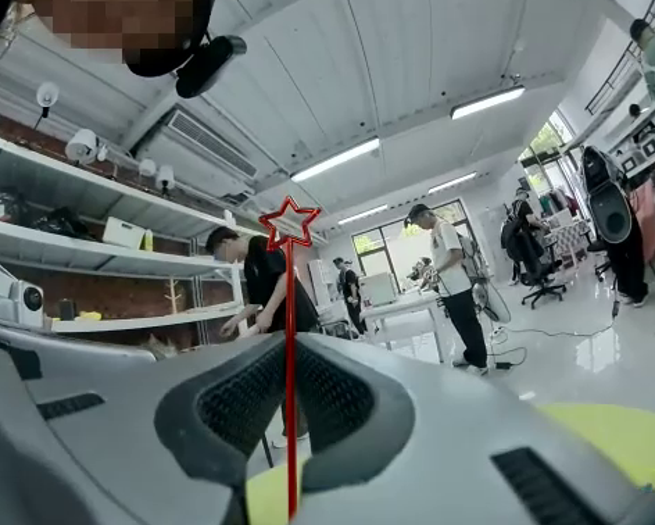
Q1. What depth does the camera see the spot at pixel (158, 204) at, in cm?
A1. 126

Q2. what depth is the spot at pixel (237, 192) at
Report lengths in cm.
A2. 271

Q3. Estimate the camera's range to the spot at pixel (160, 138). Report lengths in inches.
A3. 53

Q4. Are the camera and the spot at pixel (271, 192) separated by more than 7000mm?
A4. Nope.

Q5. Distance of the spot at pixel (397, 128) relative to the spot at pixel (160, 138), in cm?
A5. 294

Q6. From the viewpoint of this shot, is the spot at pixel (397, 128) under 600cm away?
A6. Yep.

